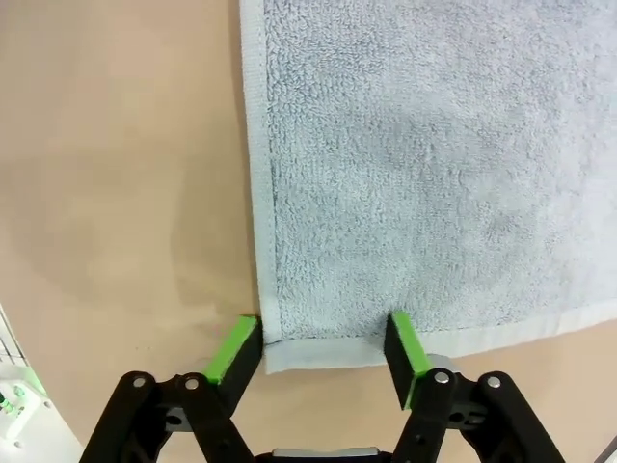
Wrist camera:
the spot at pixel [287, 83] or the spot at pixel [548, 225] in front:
the spot at pixel [287, 83]
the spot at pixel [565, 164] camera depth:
12.5cm
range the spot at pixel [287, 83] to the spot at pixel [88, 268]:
11.1cm
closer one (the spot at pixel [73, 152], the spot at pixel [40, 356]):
the spot at pixel [73, 152]
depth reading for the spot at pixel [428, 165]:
12.3cm
